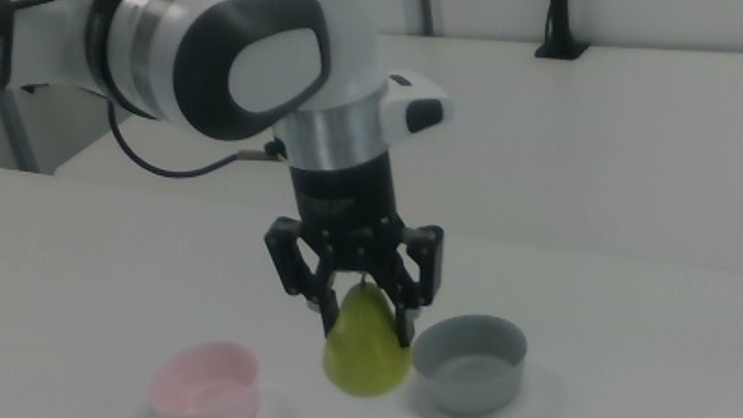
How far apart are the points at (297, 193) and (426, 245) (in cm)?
10.3
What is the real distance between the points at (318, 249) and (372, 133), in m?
0.125
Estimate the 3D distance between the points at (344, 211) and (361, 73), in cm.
10.5
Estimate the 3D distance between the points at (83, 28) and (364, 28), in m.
0.183
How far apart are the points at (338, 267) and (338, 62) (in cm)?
18.7
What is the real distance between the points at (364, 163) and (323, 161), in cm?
4.0
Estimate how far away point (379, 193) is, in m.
0.824
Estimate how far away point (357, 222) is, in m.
0.824
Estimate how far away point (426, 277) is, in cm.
85.9
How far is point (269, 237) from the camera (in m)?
0.883
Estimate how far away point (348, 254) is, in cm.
87.0
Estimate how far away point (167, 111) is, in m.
0.701
